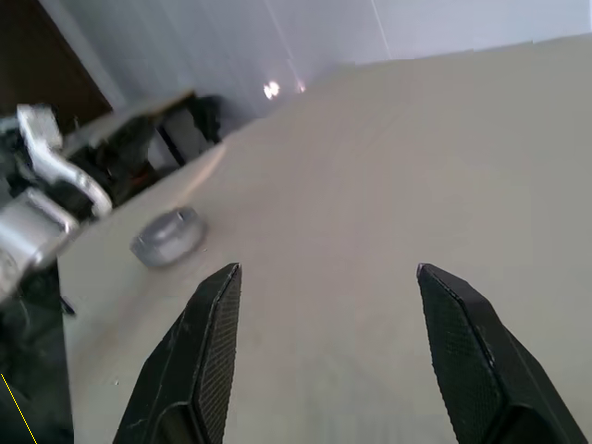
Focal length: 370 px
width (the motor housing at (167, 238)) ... 6.2 cm.
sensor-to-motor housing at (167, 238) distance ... 45.6 cm.
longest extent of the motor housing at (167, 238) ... 9.2 cm.
